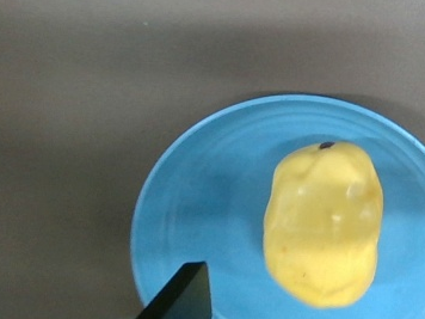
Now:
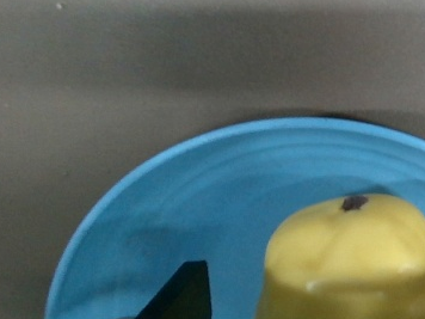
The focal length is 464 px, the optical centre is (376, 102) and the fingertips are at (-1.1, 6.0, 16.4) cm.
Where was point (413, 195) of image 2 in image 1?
[365, 147]
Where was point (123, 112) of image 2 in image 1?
[182, 92]
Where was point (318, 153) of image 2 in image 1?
[306, 119]
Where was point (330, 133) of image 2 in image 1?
[313, 105]
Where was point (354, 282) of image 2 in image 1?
[324, 185]
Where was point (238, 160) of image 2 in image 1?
[256, 122]
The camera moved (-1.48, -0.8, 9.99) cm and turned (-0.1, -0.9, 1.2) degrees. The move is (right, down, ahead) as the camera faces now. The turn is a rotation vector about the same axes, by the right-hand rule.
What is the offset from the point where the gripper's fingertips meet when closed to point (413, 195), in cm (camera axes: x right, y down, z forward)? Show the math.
In image 1: (365, 147)
Lens distortion: small
Without the rotation = (365, 147) rotated by (0.1, 0.9, -1.2) degrees = (373, 146)
Parallax in y = 146 - 195 = -49 px
Pixels from centre = 146 - 102 = 44 px
Depth = (focal length × move down - pixels from centre × move ahead) / parallax = (464 × (-0.8) - 44 × 9.99) / (-49) = (-371.2 - 439.56) / (-49) = -810.76 / (-49) = 16.5 cm
Right of the camera = (x - centre x) × depth / focal length = (413 - 376) × 16.5 / 464 = 1.3 cm
Down from the camera = (y - centre y) × depth / focal length = (195 - 102) × 16.5 / 464 = 3.3 cm
Offset = (right, down, depth) - fingertips = (1.3, 3.3, 16.5) - (-1.1, 6.0, 16.4) = (2.4, -2.7, 0.1) cm
Between the fingers? no
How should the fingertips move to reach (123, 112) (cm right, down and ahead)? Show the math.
In image 1: (182, 92)
Lens distortion: small
Without the rotation = (182, 92) rotated by (0.1, 0.9, -1.2) degrees = (190, 95)
Parallax in x = 190 - 123 = 67 px
Pixels from centre = 190 - 376 = -186 px
Depth = (focal length × move right - pixels from centre × move ahead) / parallax = (464 × (-1.48) - (-186) × 9.99) / 67 = (-686.72 - (-1858.14)) / 67 = 1171.42 / 67 = 17.5 cm
Right of the camera = (x - centre x) × depth / focal length = (123 - 376) × 17.5 / 464 = -9.5 cm
Down from the camera = (y - centre y) × depth / focal length = (112 - 102) × 17.5 / 464 = 0.4 cm
Offset = (right, down, depth) - fingertips = (-9.5, 0.4, 17.5) - (-1.1, 6.0, 16.4) = (-8.4, -5.6, 1.1) cm
Between the fingers? no
